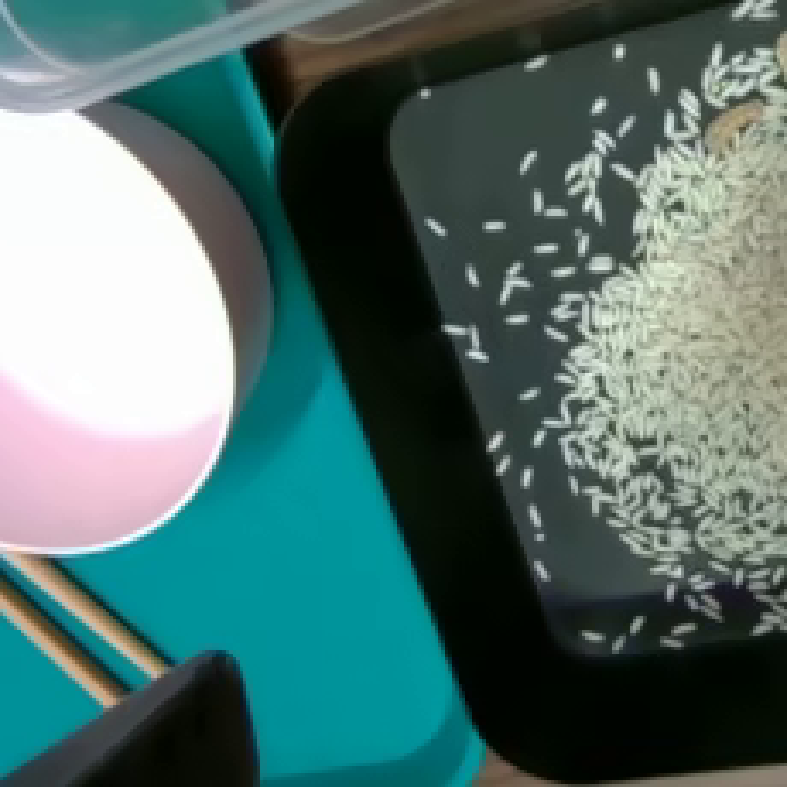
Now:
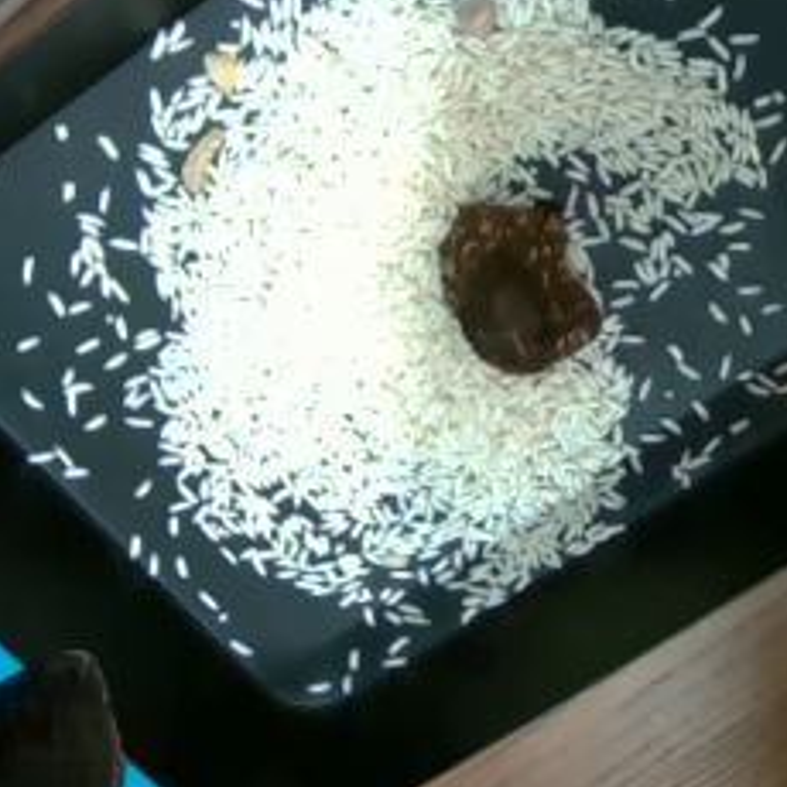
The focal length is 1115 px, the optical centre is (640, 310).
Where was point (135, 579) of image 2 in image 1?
[483, 470]
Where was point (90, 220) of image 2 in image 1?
[604, 139]
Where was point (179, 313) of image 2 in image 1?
[642, 252]
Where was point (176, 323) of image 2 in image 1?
[634, 260]
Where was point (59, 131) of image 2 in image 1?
[617, 50]
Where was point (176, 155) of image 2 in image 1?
[710, 111]
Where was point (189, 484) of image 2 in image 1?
[572, 407]
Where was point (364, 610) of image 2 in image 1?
[668, 585]
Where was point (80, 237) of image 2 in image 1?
[587, 151]
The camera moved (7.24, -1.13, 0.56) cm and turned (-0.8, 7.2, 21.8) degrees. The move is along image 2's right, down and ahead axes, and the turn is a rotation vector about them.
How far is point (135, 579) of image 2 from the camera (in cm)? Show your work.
In image 1: (483, 470)
Lens distortion: small
Corrected for the turn = (483, 470) rotated by (0.8, -7.2, -21.8) degrees = (411, 532)
Shift in x = 411 - 135 = 276 px
Pixels from centre = 411 - 640 = -229 px
Depth = (focal length * move right - pixels from centre * move ahead) / shift = (1115 * 7.24 - (-229) * 0.56) / 276 = (8072.6 - (-128.24)) / 276 = 8200.84 / 276 = 29.7 cm
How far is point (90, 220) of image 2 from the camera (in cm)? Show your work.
In image 1: (604, 139)
Lens distortion: small
Corrected for the turn = (604, 139) rotated by (0.8, -7.2, -21.8) degrees = (400, 173)
Shift in x = 400 - 90 = 310 px
Pixels from centre = 400 - 640 = -240 px
Depth = (focal length * move right - pixels from centre * move ahead) / shift = (1115 * 7.24 - (-240) * 0.56) / 310 = (8072.6 - (-134.4)) / 310 = 8207 / 310 = 26.5 cm
